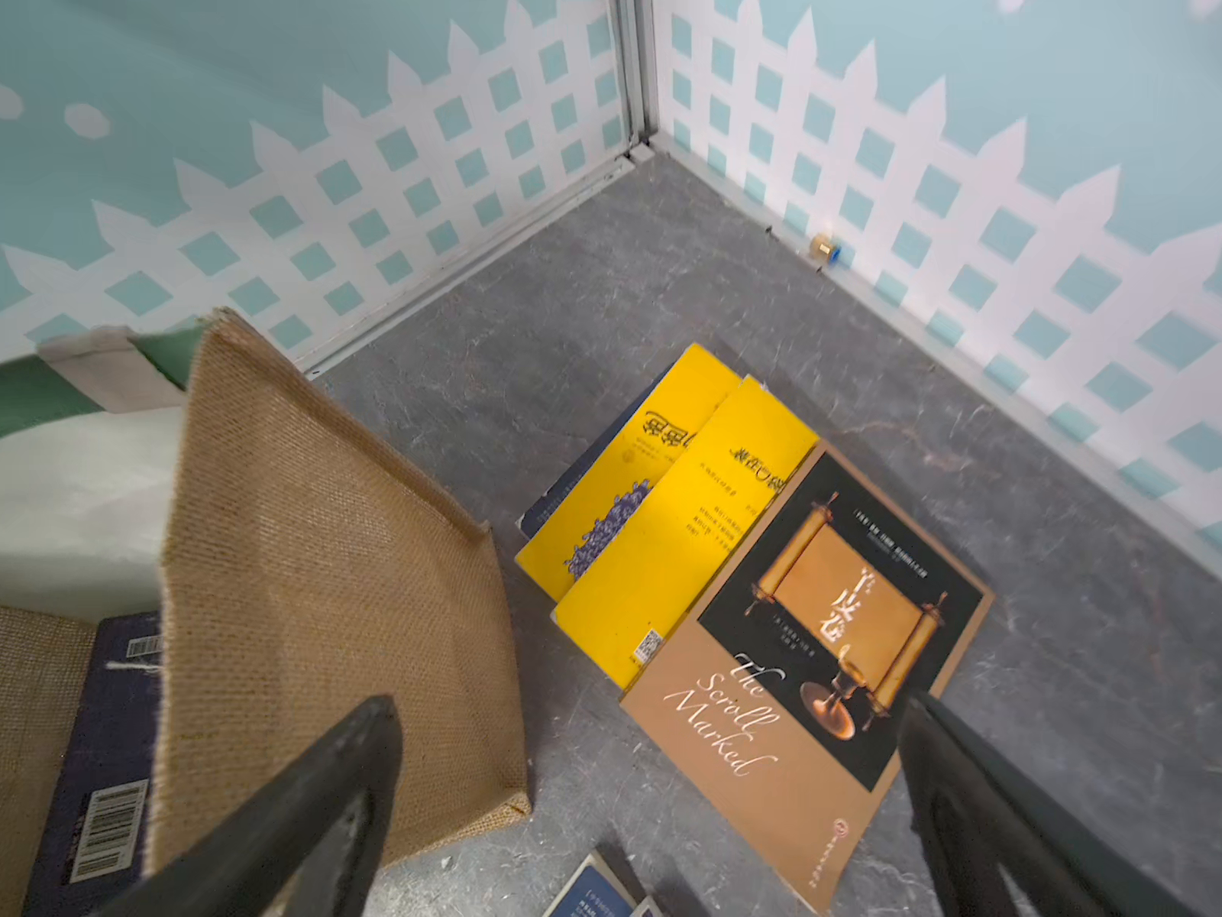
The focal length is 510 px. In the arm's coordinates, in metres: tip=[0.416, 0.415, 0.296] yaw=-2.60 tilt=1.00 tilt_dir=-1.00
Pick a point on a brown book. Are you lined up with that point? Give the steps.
Brown book: pixel (796, 659)
Going straight down, the gripper lands at: (673, 762)
Gap right in the picture ≈ 0.077 m
Gap up in the picture ≈ 0.052 m
Picture right, in the arm's axes = (cos(yaw), sin(yaw)) = (cos(-2.60), sin(-2.60)) = (-0.857, -0.516)
Picture up, in the arm's axes = (-sin(yaw), cos(yaw)) = (0.516, -0.857)
Move = gap right · picture right + gap up · picture up = 0.077 · (-0.857, -0.516) + 0.052 · (0.516, -0.857) = (-0.039, -0.084) m
New position = tip + move = (0.416, 0.415) + (-0.039, -0.084) = (0.377, 0.331) m
Distance to move = √((-0.039)² + (-0.084)²) = 0.093 m
Lined up (within 0.02 m)? 0.093 ≥ 0.02, so no
